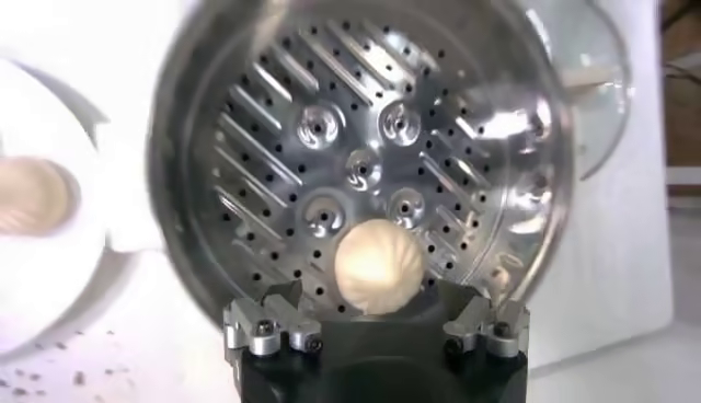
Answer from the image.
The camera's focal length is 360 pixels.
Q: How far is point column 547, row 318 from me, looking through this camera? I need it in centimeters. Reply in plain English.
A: Point column 547, row 318 is at a depth of 55.2 centimetres.
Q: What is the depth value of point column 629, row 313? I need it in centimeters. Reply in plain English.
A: By my estimate, point column 629, row 313 is 59.1 centimetres from the camera.
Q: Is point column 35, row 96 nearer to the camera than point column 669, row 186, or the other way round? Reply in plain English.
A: In the depth comparison of point column 669, row 186 and point column 35, row 96, the closer one is point column 35, row 96.
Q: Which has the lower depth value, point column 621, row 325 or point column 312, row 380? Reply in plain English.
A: In the comparison between point column 621, row 325 and point column 312, row 380, the closer to the camera is point column 312, row 380.
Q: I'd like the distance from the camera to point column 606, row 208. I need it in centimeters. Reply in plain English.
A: Along the camera's viewing axis, point column 606, row 208 is 56.9 centimetres out.
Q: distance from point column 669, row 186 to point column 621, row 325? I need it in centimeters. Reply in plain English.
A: The vector from point column 669, row 186 to point column 621, row 325 has a length of 93.3 centimetres.
